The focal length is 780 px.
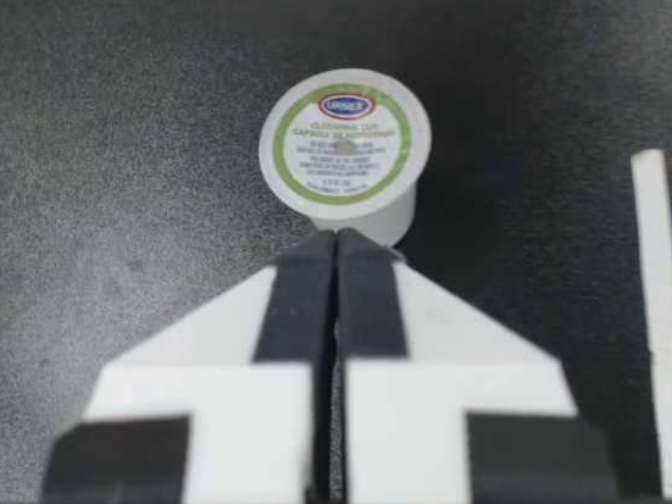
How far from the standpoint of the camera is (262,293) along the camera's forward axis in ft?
0.300

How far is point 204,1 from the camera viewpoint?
1.016 ft

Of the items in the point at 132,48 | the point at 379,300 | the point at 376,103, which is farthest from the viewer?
the point at 132,48

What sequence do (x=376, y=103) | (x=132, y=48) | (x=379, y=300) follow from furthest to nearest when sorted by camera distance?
1. (x=132, y=48)
2. (x=376, y=103)
3. (x=379, y=300)

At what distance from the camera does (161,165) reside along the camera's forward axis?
28.1cm

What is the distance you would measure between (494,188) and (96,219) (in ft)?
0.456

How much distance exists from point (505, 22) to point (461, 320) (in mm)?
226

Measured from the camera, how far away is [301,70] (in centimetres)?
28.9

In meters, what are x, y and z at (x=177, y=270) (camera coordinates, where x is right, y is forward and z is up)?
(-0.054, 0.262, -0.006)

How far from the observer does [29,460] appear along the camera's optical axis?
242 mm

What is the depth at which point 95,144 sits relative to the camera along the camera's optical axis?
0.289 metres

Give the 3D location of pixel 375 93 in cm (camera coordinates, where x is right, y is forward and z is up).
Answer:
(1.1, 22.5, 4.6)

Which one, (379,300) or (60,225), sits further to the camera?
(60,225)

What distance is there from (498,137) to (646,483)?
0.119 m

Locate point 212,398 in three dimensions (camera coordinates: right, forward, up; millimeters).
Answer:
(-11, 68, -13)

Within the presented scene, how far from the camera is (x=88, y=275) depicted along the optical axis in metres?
0.267

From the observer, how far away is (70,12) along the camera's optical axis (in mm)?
318

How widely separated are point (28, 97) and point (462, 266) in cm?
18.3

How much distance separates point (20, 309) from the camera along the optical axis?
0.870 ft

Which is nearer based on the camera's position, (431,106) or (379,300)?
(379,300)

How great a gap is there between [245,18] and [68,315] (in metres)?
0.132

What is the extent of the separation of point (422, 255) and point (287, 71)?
0.298ft

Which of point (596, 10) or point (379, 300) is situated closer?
point (379, 300)
